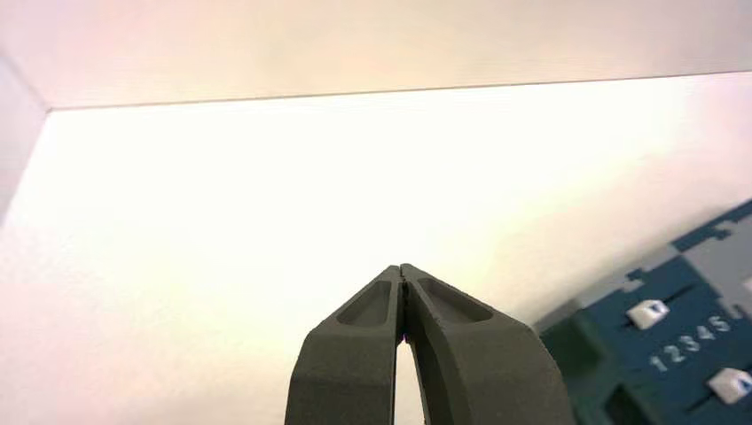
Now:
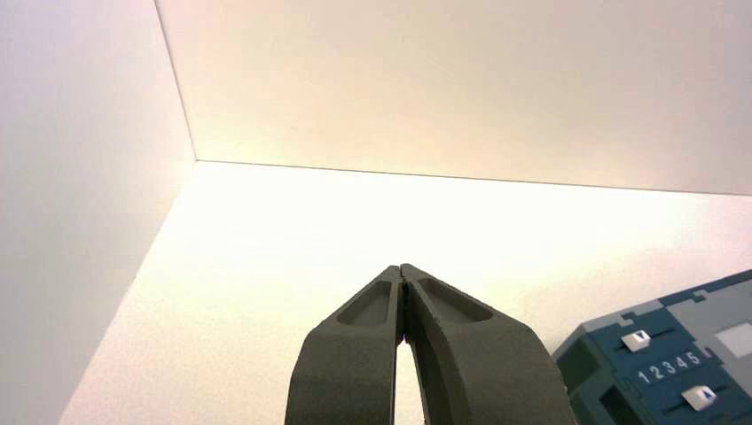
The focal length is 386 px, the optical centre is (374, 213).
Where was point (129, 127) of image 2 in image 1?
out of view
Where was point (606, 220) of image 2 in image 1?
[594, 127]
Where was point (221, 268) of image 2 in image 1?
[96, 266]
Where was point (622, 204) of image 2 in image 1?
[613, 102]
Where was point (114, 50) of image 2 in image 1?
out of view
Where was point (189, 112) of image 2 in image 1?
[1, 43]
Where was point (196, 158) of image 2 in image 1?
[49, 107]
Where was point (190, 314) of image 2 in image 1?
[57, 339]
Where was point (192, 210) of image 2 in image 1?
[50, 186]
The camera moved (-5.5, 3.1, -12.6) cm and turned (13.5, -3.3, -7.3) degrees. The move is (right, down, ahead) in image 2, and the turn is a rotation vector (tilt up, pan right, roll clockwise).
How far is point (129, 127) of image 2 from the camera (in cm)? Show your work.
In image 1: out of view, so can't triangulate
Estimated depth ≈ 42.3 cm
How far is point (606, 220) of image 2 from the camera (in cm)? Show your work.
In image 1: (594, 127)
Lens distortion: small
With the camera's turn undone = (594, 127) rotated by (-13.5, 3.3, 7.3) degrees = (624, 248)
Shift in y = 248 - 220 = 28 px
Pixels from centre = 248 - 213 = 35 px
Depth = (focal length * move down - pixels from centre * move ahead) / shift = (386 * 3.1 - 35 * (-12.6)) / 28 = (1196.6 - (-441)) / 28 = 1637.6 / 28 = 58.5 cm
